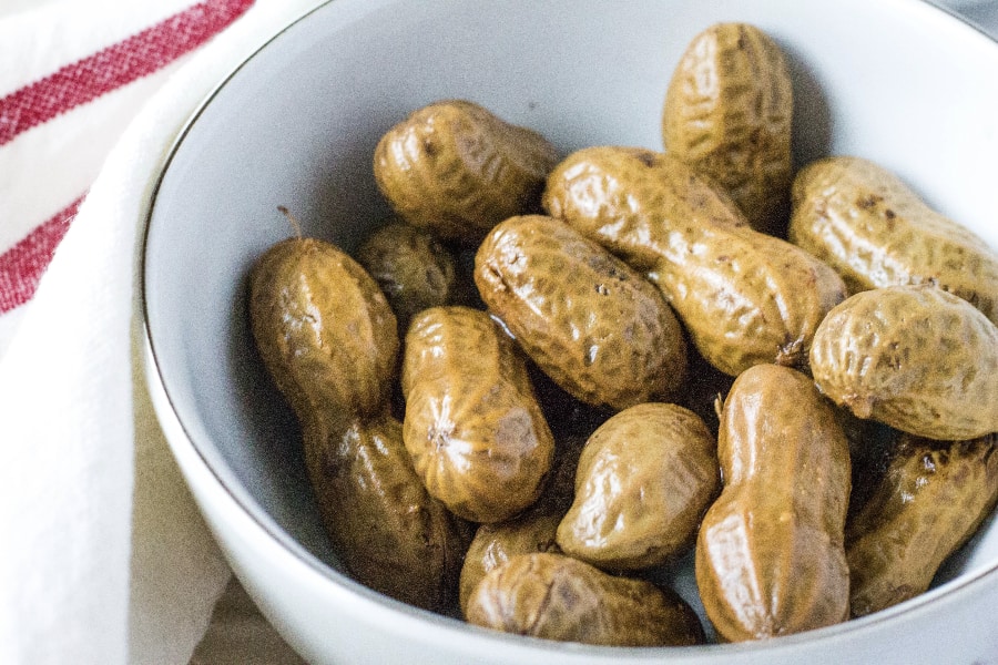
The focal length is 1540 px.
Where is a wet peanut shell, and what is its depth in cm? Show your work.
Position in the image: (696, 255)
Edges: (566, 157), (812, 337)
Span in the image = √((812 − 566)² + (337 − 157)²) = 305 px
True span ≈ 3.5 cm
Depth = focal length × true span ÷ span in the image = 1540 × 3.5 ÷ 305 = 17.7 cm
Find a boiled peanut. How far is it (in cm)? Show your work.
Position in the image: (349, 421)
Edges: (286, 242), (419, 604)
Span in the image = √((419 − 286)² + (604 − 242)²) = 386 px
True span ≈ 4.3 cm
Depth = focal length × true span ÷ span in the image = 1540 × 4.3 ÷ 386 = 17.2 cm
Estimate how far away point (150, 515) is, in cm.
16.1
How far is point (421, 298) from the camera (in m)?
0.185
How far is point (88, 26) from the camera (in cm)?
21.2
